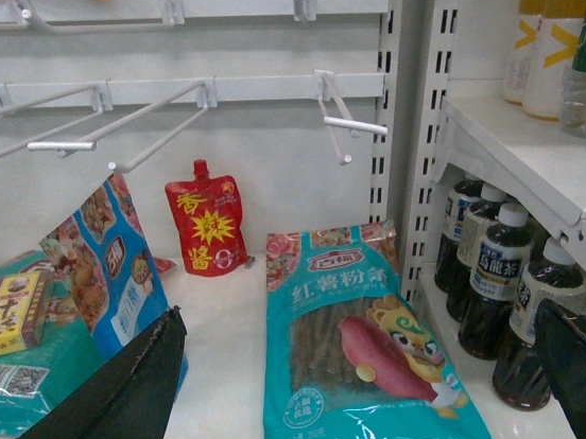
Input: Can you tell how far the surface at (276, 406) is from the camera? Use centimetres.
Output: approximately 41.7 cm
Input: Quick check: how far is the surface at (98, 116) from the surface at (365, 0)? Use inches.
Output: approximately 14.7 in
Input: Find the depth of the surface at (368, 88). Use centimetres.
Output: approximately 55.8 cm
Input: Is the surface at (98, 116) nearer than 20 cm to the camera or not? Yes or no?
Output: no
